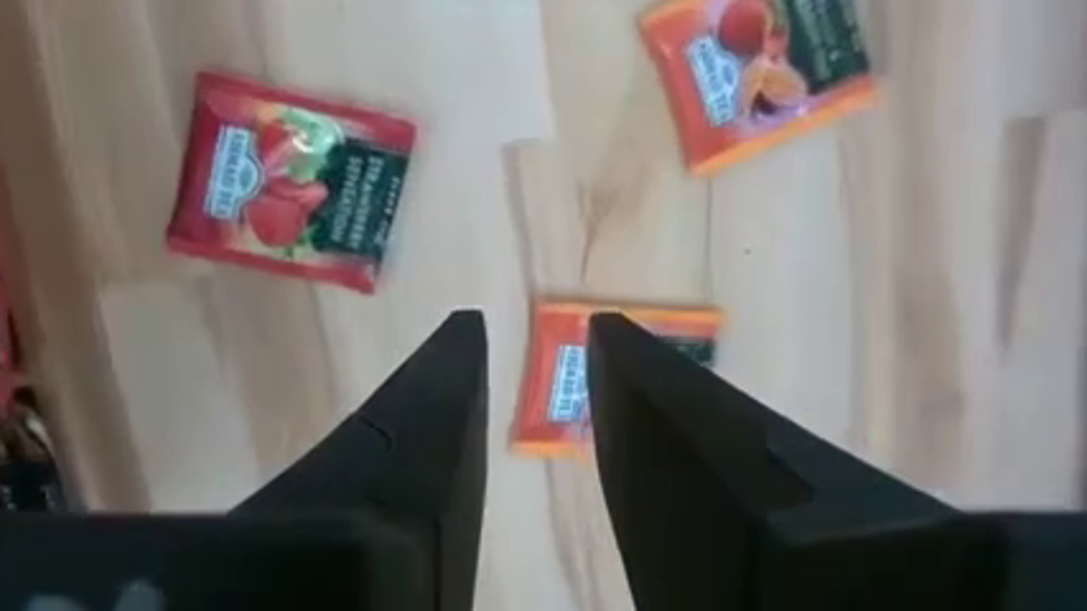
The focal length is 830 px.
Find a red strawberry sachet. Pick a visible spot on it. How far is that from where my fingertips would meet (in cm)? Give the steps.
Where the fingertips would meet: at (545, 342), depth ≈ 10.9 cm
Red strawberry sachet: at (294, 156), depth ≈ 28.5 cm
Forward = object depth − fingertip depth = 28.5 − 10.9 = 17.6 cm
Right of the fingertips ≈ -6.9 cm
Down from the fingertips ≈ -3.4 cm
Total distance = √(forward² + right² + down²) = √(17.6² + (-6.9)² + (-3.4)²) = 19.2 cm
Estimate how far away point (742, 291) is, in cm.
32.6
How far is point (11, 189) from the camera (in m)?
0.238
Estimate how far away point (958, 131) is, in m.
0.322
